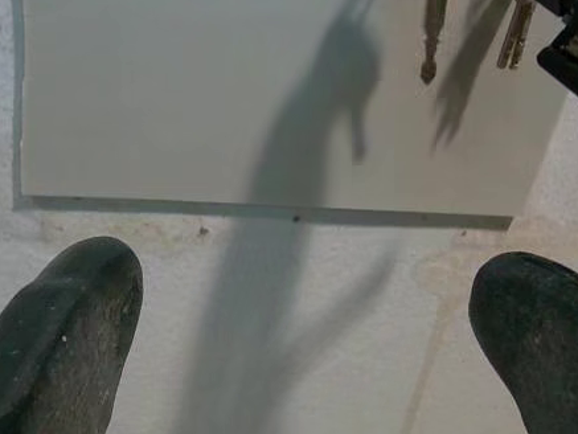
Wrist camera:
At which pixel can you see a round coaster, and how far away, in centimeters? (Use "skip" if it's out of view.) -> skip
For this image, determine the depth of the point at 519,105. Report lengths in centimeters. Reply in plain English. -> The depth is 32.0 cm.
Let me know the depth of the point at 58,164. Report lengths in centimeters. Reply in plain English. -> That's 25.7 cm.
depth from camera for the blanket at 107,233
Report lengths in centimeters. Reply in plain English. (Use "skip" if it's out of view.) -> skip
Locate any keys with one point. (Use "skip" if it's out of view.) -> 427,33
